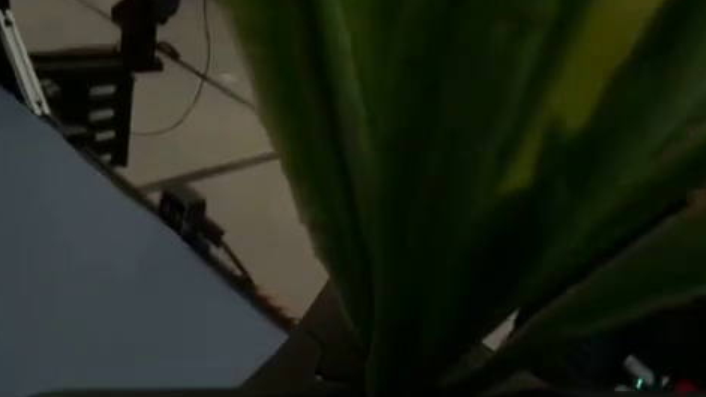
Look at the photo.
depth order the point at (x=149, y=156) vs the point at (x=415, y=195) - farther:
The point at (x=149, y=156)
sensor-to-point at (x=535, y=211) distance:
7.1 centimeters
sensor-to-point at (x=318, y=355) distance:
6.5 centimeters
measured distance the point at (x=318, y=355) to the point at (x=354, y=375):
0.6 centimeters
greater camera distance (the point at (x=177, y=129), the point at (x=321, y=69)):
The point at (x=177, y=129)
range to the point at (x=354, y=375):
6.2 centimeters
